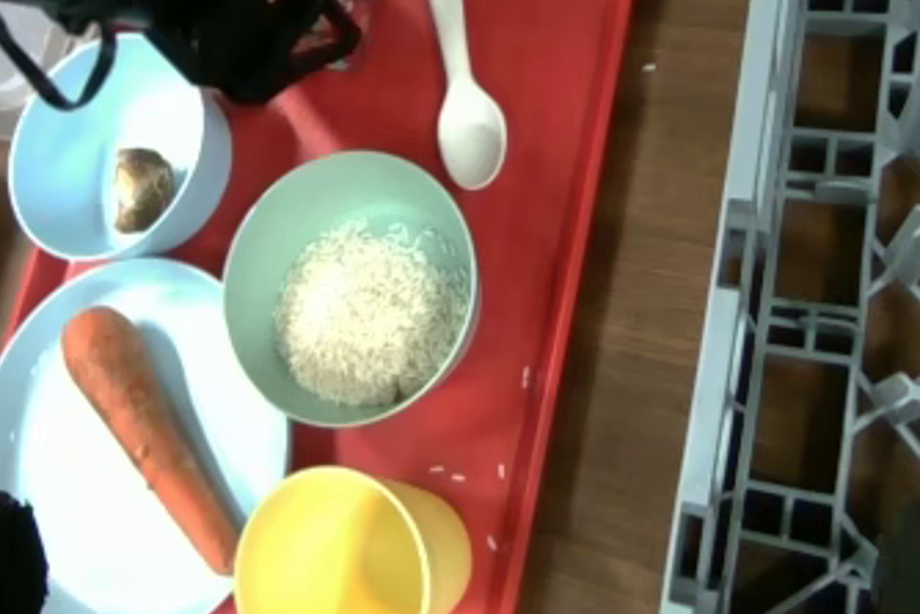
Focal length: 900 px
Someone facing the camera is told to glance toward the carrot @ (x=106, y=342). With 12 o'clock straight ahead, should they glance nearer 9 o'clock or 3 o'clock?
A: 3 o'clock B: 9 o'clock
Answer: A
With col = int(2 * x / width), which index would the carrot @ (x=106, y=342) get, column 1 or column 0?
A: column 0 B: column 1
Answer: A
